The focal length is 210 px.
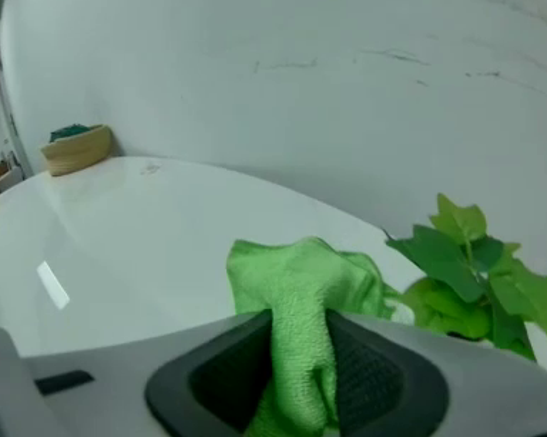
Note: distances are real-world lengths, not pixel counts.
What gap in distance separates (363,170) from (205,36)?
31.1 centimetres

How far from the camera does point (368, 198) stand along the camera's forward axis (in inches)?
11.37

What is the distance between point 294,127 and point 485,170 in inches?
10.29

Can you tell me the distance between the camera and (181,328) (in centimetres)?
15.3

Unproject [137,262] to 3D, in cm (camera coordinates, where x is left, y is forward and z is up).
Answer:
(14.4, 20.9, -4.7)

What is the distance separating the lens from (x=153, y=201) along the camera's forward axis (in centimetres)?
30.6

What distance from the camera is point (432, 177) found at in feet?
0.750

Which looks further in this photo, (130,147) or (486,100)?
(130,147)

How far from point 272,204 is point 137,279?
17.6 cm

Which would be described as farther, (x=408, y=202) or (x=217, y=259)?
(x=408, y=202)

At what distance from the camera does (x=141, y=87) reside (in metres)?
0.371

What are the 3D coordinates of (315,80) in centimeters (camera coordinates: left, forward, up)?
(-4.9, 23.3, 17.3)

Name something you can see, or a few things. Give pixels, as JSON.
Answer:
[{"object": "cloth", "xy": [297, 339]}]

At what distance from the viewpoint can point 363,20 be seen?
0.168 m

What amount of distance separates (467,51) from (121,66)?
615mm

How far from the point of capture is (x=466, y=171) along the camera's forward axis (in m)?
0.202

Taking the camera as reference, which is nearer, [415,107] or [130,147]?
[415,107]

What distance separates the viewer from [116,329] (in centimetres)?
15.0
